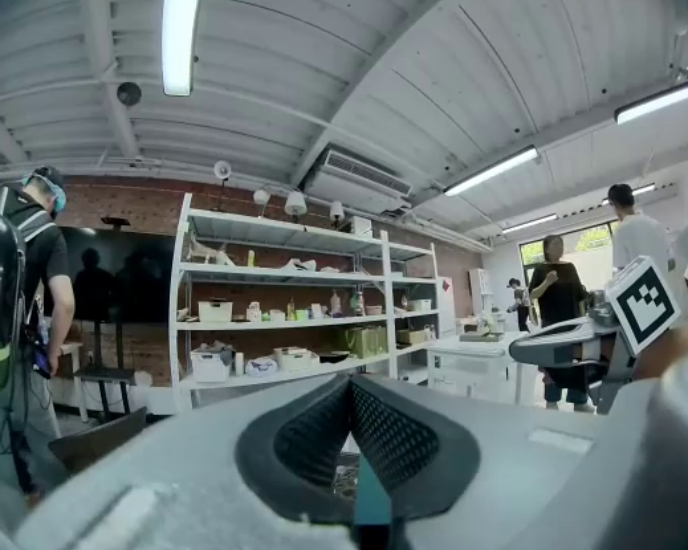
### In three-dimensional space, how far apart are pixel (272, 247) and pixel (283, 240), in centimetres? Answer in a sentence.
A straight line from pixel (272, 247) to pixel (283, 240) would be 20.5 centimetres long.

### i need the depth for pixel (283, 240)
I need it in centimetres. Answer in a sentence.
Pixel (283, 240) appears at a camera distance of 202.6 centimetres.

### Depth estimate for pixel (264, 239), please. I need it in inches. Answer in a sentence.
In this image, the depth of pixel (264, 239) is roughly 76.2 inches.

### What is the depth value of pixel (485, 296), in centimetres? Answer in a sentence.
Pixel (485, 296) lies at roughly 456.8 centimetres from the camera.

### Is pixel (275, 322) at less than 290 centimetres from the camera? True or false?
true

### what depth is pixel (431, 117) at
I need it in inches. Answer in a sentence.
Measured from the camera, pixel (431, 117) is 61.3 inches away.

